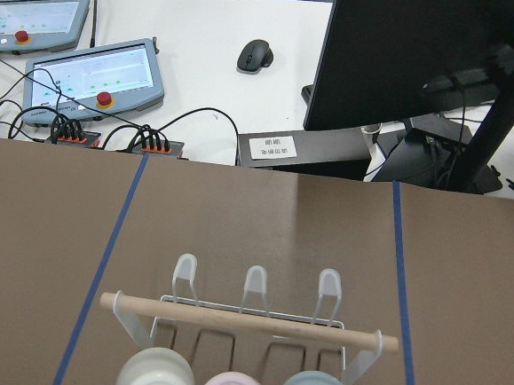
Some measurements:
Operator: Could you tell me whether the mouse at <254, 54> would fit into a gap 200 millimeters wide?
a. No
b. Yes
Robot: b
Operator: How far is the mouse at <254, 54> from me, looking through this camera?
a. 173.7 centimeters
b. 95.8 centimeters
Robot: b
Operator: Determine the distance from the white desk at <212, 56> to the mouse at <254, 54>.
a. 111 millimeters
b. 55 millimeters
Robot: a
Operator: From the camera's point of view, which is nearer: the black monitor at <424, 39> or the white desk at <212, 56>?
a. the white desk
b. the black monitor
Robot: b
